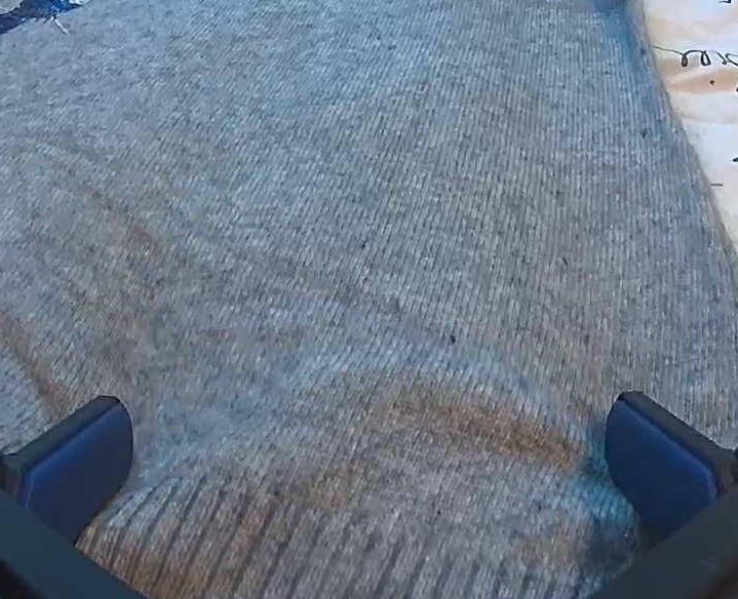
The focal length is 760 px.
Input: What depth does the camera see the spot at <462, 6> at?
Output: ~0.268 meters
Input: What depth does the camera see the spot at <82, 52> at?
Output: ~0.239 meters
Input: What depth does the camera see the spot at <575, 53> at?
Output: ~0.250 meters
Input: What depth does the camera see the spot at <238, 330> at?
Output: ~0.162 meters
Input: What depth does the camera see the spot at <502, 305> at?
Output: ~0.169 meters
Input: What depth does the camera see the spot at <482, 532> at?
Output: ~0.131 meters
